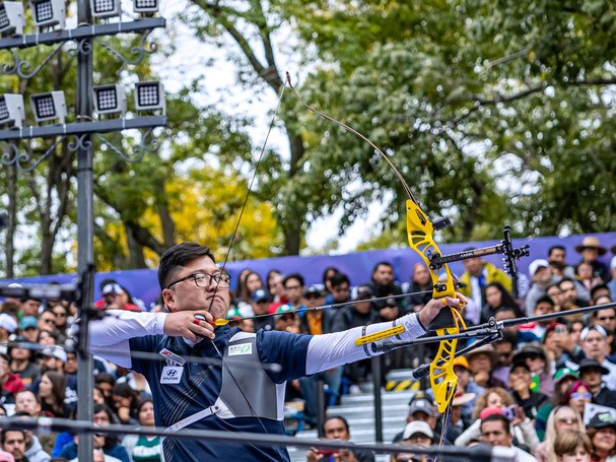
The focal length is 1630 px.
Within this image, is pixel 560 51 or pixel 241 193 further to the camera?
pixel 241 193

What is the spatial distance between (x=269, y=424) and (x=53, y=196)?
20435 millimetres

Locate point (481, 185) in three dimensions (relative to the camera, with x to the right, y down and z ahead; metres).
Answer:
(2.24, -0.59, 21.26)

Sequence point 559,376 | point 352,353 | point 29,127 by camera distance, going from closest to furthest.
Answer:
point 352,353, point 29,127, point 559,376

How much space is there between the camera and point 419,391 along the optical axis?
12.0 metres

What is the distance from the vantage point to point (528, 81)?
74.3 ft

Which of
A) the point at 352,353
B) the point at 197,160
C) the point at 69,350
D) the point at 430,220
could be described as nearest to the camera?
the point at 69,350

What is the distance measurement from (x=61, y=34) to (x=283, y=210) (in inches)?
418

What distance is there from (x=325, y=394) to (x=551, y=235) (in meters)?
8.77

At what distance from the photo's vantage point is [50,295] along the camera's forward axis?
3.41 metres

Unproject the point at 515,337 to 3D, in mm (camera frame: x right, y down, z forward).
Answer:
(1627, 841, 12976)

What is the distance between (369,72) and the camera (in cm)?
1966

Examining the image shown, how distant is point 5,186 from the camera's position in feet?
84.9

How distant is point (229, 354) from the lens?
18.5 ft

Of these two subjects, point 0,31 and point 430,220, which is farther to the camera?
point 0,31

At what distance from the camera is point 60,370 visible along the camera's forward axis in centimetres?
1266

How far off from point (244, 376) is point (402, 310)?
8.41 meters

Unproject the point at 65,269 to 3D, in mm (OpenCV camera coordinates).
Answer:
(-4087, 651, 27207)

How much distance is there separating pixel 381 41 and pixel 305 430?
520 inches

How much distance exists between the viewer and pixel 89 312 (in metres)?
3.94

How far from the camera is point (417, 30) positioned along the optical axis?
82.1ft

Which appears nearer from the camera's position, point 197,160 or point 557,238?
point 557,238

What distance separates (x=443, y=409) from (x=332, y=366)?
6.33ft
